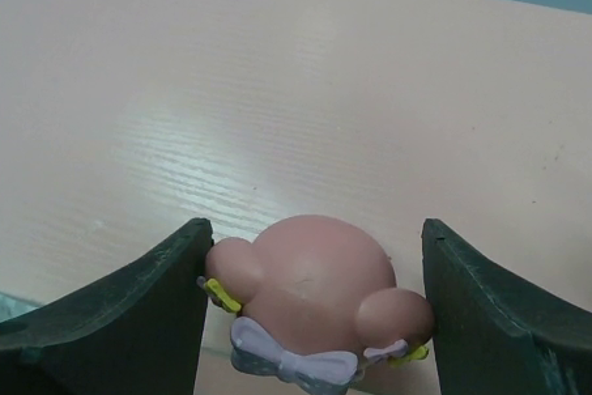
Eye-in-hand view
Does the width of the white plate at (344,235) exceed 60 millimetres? No white plate in this image.
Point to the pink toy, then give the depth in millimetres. (310,285), 119 millimetres
